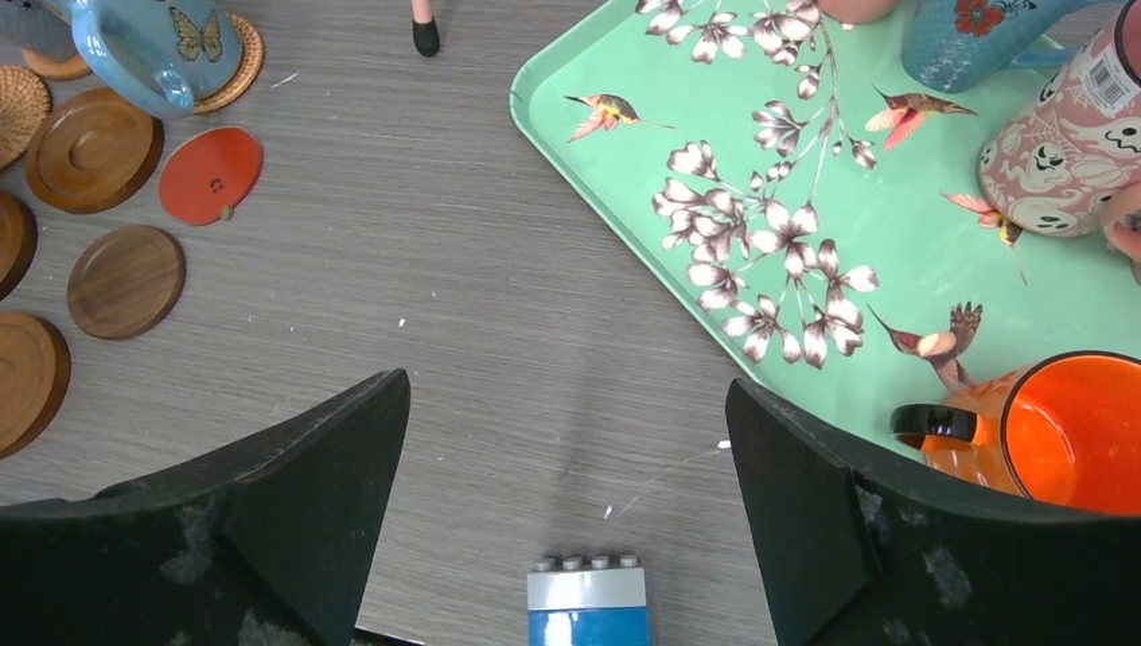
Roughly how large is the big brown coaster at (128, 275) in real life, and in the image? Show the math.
Physical size: about 9.0 cm
Opposite edges: (80, 328), (170, 237)
Apparent size = sqrt((170 - 80)^2 + (328 - 237)^2) = 128 px
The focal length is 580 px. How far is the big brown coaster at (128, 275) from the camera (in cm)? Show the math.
Depth = focal length * physical size / apparent size = 580 * 9.0 / 128 = 40.8 cm
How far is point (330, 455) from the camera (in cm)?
10.4
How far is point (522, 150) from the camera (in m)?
0.427
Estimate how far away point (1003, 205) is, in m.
0.358
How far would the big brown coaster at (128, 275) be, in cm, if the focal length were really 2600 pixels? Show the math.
Depth = focal length * physical size / apparent size = 2600 * 9.0 / 128 = 182.8 cm
